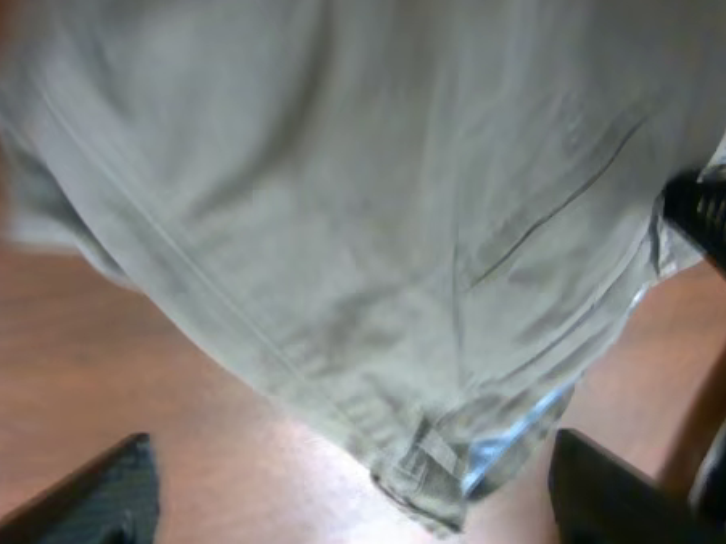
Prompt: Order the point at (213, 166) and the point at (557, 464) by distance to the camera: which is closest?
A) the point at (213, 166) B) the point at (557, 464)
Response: B) the point at (557, 464)

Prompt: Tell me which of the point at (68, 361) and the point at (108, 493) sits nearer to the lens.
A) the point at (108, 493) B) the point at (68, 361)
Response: A) the point at (108, 493)

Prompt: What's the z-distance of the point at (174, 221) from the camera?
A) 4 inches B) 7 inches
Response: B) 7 inches

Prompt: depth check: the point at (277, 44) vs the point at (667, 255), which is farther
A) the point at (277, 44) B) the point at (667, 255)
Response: B) the point at (667, 255)

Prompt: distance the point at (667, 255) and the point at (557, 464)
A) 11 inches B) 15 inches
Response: A) 11 inches

